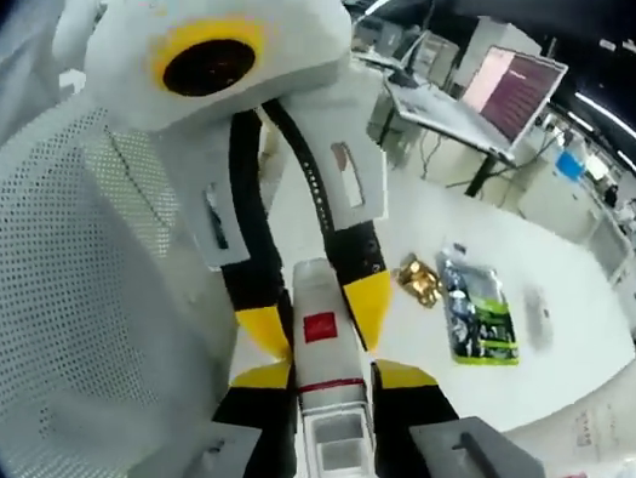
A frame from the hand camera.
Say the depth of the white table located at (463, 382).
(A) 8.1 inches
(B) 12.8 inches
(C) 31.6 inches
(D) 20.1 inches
A
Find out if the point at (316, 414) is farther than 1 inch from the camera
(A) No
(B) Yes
B
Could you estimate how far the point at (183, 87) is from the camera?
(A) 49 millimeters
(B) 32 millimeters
A
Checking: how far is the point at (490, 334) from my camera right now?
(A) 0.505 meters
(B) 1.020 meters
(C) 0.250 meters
C
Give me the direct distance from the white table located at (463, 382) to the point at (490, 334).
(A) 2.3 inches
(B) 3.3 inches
B
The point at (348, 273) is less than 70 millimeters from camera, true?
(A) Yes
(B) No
B
